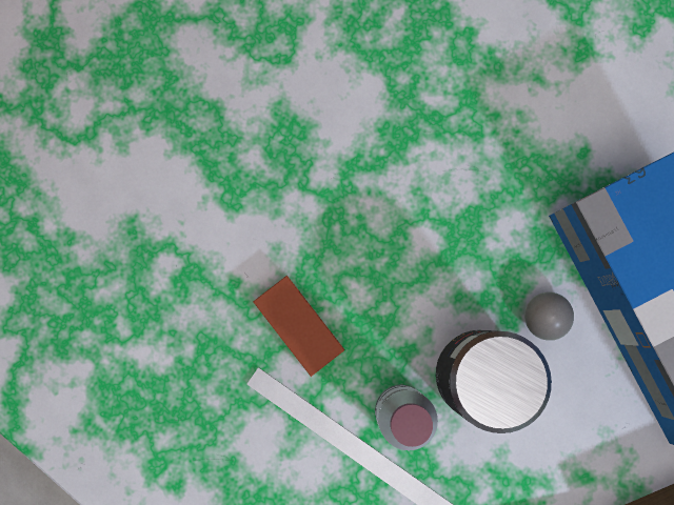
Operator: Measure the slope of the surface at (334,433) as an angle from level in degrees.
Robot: 0
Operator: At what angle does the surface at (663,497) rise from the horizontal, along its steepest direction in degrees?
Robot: 90
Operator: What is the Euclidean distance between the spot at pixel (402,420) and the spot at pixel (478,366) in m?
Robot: 0.067
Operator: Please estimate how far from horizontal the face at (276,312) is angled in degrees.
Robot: 0
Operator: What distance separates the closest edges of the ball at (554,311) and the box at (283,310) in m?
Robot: 0.150
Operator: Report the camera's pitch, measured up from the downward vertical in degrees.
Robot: 4
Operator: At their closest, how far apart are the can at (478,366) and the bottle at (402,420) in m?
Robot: 0.013
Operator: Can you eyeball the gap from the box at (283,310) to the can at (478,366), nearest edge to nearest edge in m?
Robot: 0.077
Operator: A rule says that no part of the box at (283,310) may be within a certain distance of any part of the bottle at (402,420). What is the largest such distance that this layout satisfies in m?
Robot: 0.048
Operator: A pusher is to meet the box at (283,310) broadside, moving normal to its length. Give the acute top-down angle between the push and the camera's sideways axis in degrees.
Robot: 38
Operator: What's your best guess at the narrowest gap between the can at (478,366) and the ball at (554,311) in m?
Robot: 0.016
